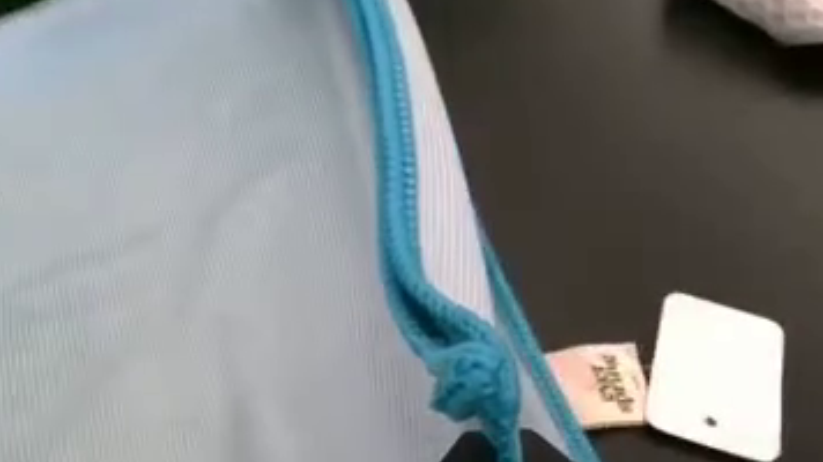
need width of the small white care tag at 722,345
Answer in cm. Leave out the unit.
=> 3.6
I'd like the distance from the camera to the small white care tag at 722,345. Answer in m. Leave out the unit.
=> 0.215
